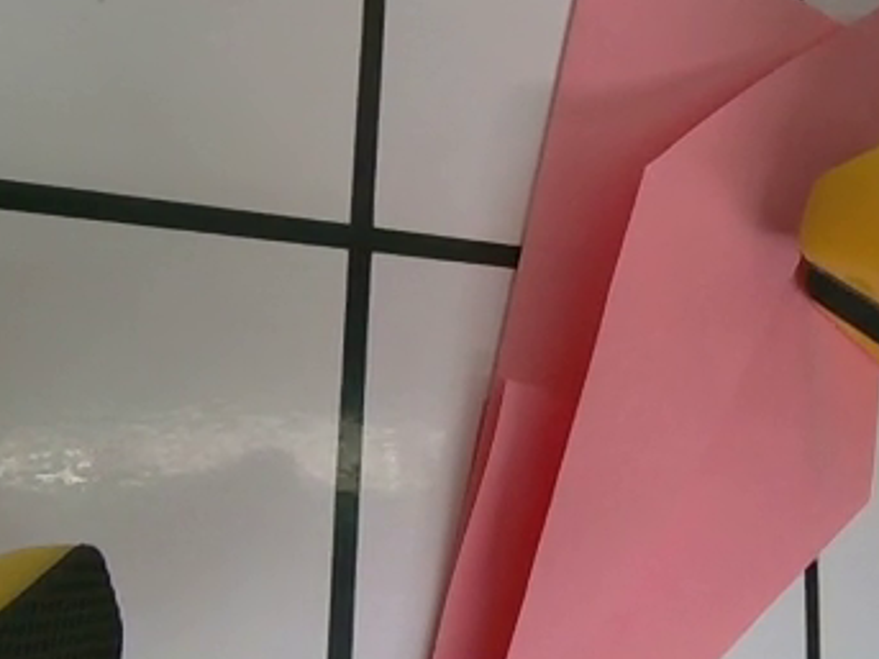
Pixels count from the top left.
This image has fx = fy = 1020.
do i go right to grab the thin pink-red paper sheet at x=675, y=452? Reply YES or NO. YES
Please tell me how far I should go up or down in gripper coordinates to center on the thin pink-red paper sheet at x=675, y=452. 4.7 centimeters down
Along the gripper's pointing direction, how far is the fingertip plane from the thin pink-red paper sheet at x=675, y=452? 8.0 centimeters
